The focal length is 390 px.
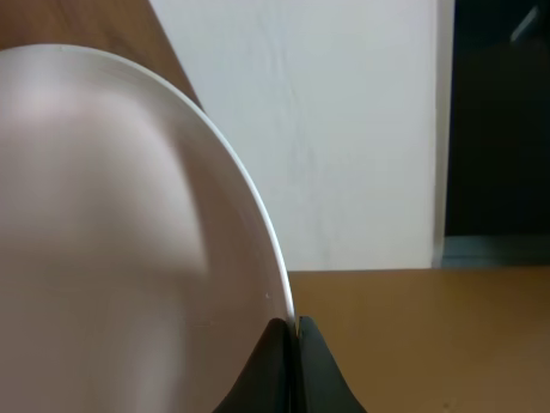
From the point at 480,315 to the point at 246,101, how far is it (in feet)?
2.103

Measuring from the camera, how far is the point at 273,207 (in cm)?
79.4

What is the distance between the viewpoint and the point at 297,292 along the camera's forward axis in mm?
931

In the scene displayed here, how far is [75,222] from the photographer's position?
143 mm

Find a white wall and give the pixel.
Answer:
[313,114]

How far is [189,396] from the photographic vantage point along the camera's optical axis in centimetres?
13.3

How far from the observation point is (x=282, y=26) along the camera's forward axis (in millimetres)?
499

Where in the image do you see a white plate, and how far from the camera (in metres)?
(85, 234), 0.143 metres

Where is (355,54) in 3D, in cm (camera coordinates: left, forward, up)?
(-10.8, 51.3, 20.2)

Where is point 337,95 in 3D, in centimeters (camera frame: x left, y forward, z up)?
(-9.3, 56.7, 16.3)

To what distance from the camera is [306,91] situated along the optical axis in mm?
571

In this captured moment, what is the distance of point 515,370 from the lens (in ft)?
2.326

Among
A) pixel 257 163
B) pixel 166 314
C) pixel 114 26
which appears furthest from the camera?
pixel 257 163

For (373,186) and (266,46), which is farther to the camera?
(373,186)

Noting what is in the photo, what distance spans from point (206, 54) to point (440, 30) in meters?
0.310

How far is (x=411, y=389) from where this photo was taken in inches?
28.72

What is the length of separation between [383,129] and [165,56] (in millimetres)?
340

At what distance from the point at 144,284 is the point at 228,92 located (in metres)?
0.496

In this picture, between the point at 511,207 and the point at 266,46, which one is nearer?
the point at 266,46
